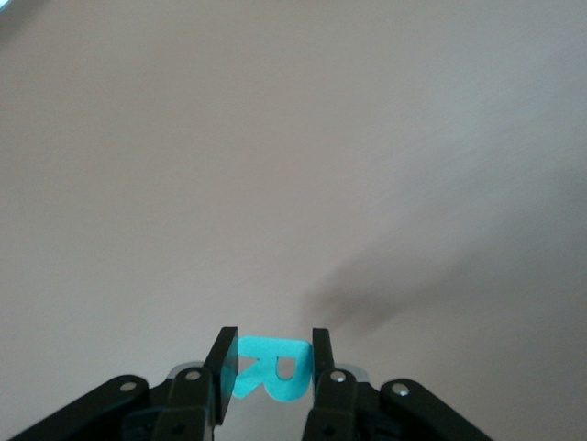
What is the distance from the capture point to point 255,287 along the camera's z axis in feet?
0.73

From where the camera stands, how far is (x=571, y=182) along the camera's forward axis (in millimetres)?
197

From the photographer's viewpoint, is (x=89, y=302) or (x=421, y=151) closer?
(x=421, y=151)

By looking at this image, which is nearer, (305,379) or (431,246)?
(305,379)

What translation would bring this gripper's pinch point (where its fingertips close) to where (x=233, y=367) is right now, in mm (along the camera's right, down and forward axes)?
(-16, -2, -16)

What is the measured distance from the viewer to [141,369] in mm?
231

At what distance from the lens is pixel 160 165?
0.811ft

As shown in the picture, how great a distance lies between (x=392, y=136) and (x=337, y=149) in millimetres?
35

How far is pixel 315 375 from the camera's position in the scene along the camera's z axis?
0.12 meters

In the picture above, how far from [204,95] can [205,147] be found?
0.126 feet

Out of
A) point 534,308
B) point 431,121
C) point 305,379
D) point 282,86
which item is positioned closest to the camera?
point 305,379

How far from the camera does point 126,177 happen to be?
251 mm

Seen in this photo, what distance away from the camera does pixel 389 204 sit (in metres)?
0.21

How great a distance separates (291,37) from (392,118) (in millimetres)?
90

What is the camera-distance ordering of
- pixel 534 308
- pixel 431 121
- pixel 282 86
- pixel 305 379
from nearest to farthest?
pixel 305 379, pixel 534 308, pixel 431 121, pixel 282 86

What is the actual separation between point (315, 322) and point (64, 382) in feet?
0.58

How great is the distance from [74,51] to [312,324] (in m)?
0.27

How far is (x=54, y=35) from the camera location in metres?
0.28

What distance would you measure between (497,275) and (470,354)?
0.05 m

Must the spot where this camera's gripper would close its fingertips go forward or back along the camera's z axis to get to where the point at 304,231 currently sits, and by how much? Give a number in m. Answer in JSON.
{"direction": "forward", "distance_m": 0.058}

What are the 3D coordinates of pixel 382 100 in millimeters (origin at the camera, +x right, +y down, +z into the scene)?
(55, -78, 223)

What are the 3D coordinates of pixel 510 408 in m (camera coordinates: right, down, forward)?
(0.114, 0.098, 0.188)

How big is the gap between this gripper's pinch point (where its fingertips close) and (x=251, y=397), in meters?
0.07

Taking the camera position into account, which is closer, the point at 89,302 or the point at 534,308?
the point at 534,308

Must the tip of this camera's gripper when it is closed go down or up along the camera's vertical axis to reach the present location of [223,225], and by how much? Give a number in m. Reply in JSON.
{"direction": "up", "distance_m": 0.061}

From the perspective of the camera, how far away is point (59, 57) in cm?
27.7

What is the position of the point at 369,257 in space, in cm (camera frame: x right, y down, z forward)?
(4.3, 2.0, 21.2)
